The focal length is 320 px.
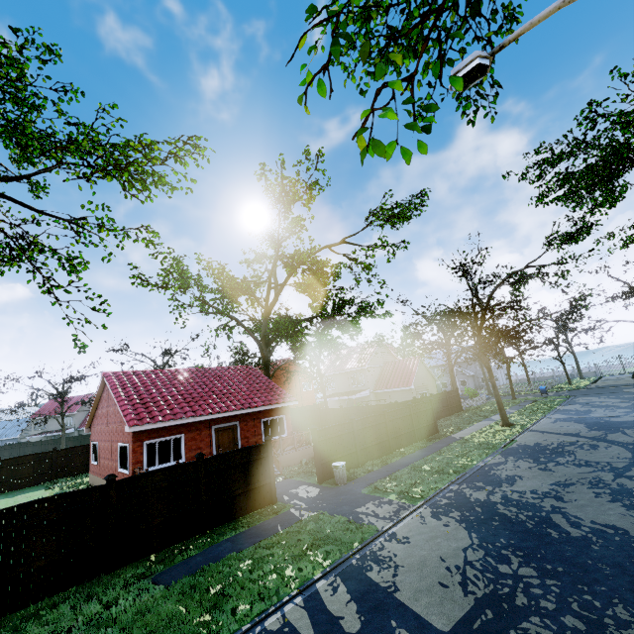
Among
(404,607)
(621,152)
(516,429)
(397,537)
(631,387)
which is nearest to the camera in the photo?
(404,607)

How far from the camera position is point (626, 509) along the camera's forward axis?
29.5 ft

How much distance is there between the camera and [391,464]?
55.4 ft

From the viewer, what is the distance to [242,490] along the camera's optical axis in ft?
39.9

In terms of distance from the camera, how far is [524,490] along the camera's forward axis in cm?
1128

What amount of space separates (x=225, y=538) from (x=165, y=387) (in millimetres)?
11419

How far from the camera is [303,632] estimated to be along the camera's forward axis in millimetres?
6039

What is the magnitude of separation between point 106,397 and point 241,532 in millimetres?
14066

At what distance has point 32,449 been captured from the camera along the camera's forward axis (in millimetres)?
50500

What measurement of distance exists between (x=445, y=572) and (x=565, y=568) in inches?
98.1

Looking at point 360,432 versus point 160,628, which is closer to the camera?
point 160,628

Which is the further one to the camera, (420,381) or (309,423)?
(420,381)

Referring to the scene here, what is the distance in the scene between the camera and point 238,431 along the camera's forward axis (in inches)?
762

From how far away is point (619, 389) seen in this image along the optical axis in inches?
1422

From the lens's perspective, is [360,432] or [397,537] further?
[360,432]

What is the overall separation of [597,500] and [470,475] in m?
4.74

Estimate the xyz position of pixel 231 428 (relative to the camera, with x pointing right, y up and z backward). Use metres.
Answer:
(-5.19, -6.75, -19.20)

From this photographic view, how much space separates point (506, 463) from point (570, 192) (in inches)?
1094

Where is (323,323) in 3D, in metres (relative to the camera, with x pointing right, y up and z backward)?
(0.71, -0.71, -34.94)

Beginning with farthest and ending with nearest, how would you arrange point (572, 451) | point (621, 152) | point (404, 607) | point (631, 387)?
point (631, 387) → point (621, 152) → point (572, 451) → point (404, 607)

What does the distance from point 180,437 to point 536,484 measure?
53.6 ft

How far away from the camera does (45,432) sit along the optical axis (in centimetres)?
5747

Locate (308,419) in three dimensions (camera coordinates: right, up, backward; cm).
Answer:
(-88, -1071, -3312)
